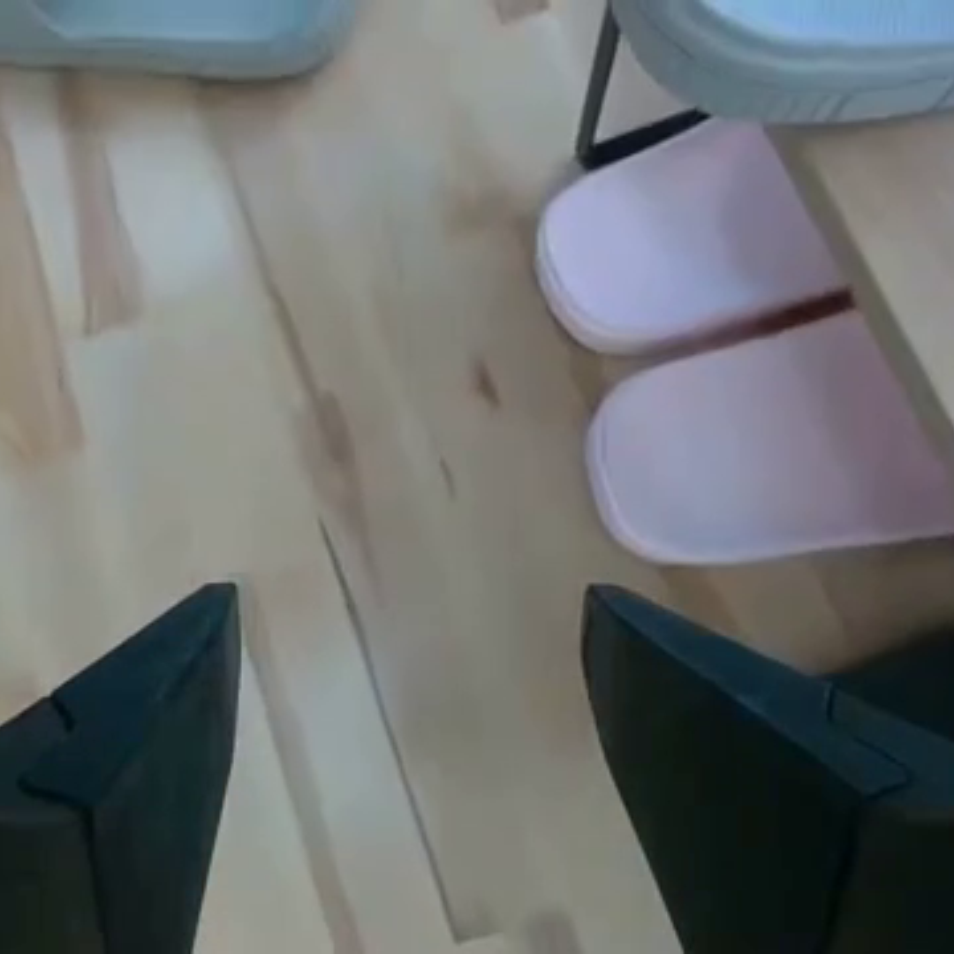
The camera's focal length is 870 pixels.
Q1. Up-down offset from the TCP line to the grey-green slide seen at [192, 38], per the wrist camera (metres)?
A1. Up: 0.104 metres

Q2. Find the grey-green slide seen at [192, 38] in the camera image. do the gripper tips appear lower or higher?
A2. Lower

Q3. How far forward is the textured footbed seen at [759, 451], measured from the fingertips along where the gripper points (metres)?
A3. 0.209 metres

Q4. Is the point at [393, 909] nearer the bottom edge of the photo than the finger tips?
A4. Yes

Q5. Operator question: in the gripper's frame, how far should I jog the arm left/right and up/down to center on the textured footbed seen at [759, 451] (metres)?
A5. Right: 0.142 metres, down: 0.050 metres

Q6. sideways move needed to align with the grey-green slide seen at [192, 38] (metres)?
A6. Left: 0.085 metres

